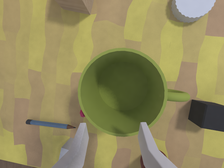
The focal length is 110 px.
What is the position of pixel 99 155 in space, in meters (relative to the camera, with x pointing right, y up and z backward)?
(-0.024, -0.139, -0.206)

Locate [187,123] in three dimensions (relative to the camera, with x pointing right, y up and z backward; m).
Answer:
(0.128, -0.068, -0.182)

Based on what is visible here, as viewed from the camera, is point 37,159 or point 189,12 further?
point 37,159

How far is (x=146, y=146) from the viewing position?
68 millimetres

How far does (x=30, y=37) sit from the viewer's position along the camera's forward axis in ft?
0.680

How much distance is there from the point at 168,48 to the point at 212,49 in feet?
0.218

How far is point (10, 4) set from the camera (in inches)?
8.19

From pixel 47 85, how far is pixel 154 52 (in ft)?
0.686

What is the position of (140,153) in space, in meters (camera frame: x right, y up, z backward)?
(0.052, -0.128, -0.195)

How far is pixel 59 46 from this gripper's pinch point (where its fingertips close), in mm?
186

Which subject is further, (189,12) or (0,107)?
(0,107)

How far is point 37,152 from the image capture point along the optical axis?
0.730ft

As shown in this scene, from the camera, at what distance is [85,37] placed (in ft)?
0.636

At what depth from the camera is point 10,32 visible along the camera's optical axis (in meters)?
0.212

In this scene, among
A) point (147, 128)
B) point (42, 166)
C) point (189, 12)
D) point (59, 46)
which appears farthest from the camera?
point (42, 166)

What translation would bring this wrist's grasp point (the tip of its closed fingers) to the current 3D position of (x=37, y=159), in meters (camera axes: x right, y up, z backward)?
(-0.158, -0.120, -0.135)

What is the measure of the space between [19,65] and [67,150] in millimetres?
189

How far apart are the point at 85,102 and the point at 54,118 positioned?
13.1cm

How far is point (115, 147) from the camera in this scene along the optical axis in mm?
200

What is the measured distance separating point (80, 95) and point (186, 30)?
192 millimetres

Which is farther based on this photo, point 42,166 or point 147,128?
point 42,166

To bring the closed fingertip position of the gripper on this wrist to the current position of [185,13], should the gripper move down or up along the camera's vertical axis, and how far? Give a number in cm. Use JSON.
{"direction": "up", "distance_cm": 14.3}

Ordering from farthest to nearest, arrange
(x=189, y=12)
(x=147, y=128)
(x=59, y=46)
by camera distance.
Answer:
(x=59, y=46)
(x=189, y=12)
(x=147, y=128)

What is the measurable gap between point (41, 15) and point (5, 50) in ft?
0.341

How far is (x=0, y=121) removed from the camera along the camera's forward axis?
229 mm

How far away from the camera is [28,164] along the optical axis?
8.95 inches

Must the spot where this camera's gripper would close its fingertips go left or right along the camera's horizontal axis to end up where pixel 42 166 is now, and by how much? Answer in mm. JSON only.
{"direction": "left", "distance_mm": 147}
